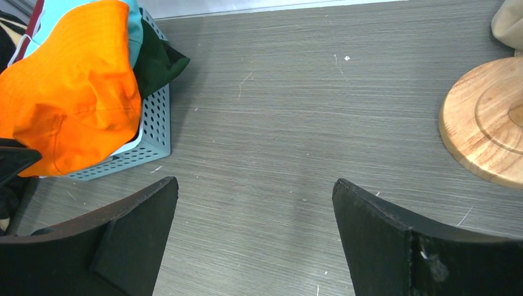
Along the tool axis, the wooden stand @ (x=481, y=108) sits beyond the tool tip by 14.5 centimetres.
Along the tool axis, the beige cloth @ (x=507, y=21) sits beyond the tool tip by 24.1 centimetres.
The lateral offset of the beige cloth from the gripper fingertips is 30.3 centimetres to the right.
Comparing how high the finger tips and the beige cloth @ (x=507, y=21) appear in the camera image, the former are lower.
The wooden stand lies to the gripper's right.
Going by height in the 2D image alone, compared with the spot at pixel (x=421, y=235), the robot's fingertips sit higher.
